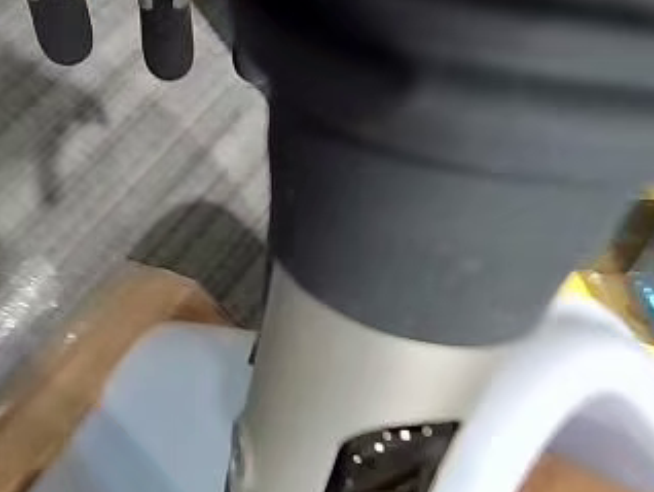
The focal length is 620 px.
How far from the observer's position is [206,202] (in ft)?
2.089

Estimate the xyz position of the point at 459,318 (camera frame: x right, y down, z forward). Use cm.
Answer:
(1.7, 0.9, 8.3)

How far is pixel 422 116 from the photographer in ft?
0.214

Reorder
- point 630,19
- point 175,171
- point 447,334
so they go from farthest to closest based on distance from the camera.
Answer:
point 175,171 > point 447,334 > point 630,19

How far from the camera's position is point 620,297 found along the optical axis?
2.047ft

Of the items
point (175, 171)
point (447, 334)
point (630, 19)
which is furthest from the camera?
point (175, 171)

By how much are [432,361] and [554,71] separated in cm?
4.2

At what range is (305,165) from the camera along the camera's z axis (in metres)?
0.078

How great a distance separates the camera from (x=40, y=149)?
54.4cm

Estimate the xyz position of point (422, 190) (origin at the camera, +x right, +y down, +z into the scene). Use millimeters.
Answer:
(11, -6, 72)

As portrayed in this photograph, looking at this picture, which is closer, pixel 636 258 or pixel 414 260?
pixel 414 260

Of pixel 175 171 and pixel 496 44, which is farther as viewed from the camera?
pixel 175 171

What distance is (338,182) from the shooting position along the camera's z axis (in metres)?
0.075

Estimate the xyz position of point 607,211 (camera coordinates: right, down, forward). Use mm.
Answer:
(32, -4, 78)

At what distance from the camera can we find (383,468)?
0.105 m

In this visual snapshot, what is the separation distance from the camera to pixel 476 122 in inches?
2.56

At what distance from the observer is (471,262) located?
7.6 cm

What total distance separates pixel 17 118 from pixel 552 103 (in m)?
0.568

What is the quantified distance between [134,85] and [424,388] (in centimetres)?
56.9

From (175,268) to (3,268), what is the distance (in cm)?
16.5

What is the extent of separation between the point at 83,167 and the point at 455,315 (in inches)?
21.63

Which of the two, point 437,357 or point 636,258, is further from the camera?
point 636,258
